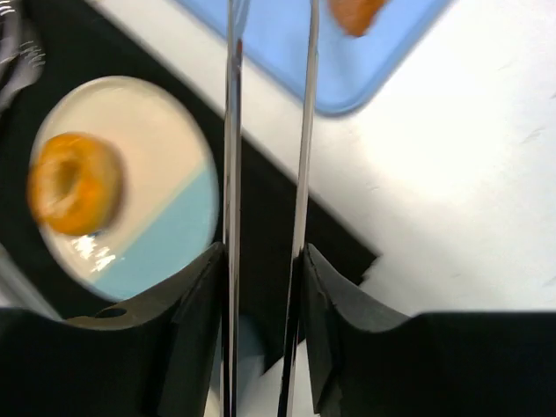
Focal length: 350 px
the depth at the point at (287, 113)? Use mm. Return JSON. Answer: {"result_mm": 286}
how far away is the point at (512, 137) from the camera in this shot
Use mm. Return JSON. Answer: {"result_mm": 241}
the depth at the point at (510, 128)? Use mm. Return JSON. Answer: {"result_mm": 241}
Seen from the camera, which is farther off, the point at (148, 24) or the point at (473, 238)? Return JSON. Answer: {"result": "point at (148, 24)"}
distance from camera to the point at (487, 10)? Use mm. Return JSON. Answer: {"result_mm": 237}
